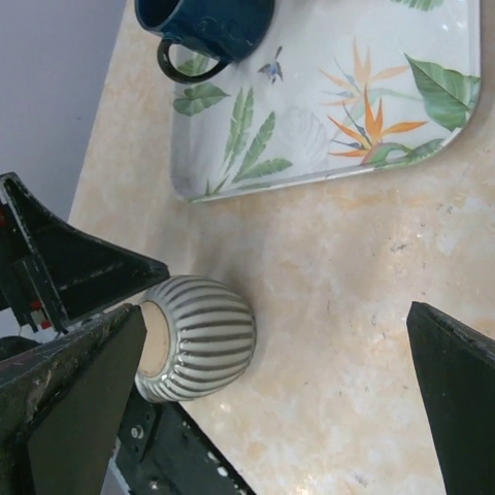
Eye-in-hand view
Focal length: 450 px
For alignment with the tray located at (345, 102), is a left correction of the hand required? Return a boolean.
False
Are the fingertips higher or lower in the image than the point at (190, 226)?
In the image, the fingertips appear lower than the point at (190, 226).
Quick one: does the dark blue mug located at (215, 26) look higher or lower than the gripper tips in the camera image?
The dark blue mug located at (215, 26) is higher in the camera image.
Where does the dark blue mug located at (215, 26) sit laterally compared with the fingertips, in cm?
The left/right gap between the gripper fingers and the dark blue mug located at (215, 26) measures 5.3cm left.
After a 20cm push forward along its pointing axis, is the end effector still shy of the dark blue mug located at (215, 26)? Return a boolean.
True
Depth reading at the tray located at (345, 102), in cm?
From the viewpoint of this photo, the tray located at (345, 102) is 32.7cm away.
